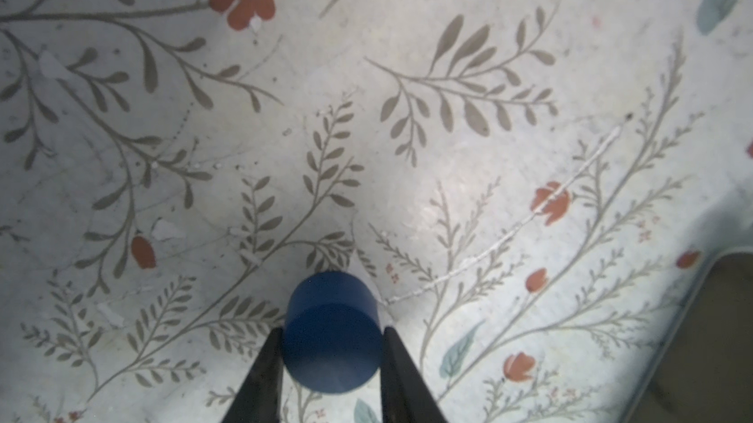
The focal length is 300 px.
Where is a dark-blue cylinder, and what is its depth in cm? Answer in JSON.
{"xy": [332, 334], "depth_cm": 8.7}
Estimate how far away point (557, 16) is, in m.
0.081
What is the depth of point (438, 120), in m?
0.087
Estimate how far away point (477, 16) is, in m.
0.081
